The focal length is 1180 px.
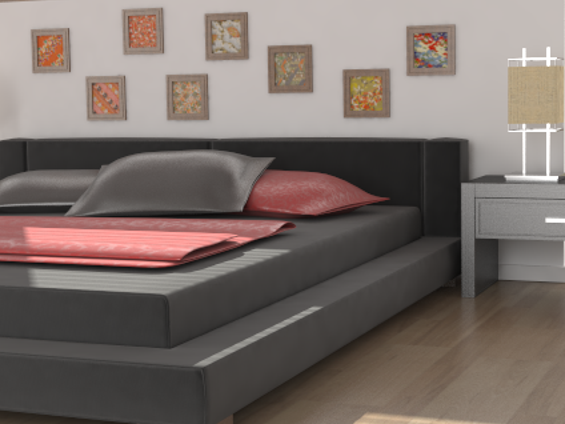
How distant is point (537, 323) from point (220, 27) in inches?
80.1

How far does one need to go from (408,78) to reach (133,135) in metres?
1.30

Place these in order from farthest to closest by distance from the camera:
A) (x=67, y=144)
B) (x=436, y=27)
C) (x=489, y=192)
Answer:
1. (x=67, y=144)
2. (x=436, y=27)
3. (x=489, y=192)

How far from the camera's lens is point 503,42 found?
464cm

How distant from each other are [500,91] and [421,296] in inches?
41.2

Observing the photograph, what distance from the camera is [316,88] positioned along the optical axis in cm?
496

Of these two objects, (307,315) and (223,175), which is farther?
(223,175)

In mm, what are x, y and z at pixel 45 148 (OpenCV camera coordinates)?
(-1054, -282, 5287)

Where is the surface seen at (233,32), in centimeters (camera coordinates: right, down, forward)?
(-21, -77, 508)

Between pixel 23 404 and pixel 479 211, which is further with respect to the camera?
pixel 479 211

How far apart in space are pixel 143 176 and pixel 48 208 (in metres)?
0.44

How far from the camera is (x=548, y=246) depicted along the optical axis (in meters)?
4.65

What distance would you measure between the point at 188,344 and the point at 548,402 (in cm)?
89

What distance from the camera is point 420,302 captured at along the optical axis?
427 centimetres

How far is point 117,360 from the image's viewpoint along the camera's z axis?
102 inches

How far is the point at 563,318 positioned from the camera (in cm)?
393

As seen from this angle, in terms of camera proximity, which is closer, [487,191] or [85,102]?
[487,191]

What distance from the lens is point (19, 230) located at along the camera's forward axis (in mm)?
3615

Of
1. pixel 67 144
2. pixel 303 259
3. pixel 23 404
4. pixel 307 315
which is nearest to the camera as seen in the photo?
pixel 23 404

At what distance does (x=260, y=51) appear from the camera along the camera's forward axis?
504 cm

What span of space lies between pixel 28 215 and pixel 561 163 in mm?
2077

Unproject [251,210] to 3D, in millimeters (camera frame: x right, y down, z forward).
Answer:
(-114, -7, 4314)

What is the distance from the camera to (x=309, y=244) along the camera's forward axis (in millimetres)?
3560
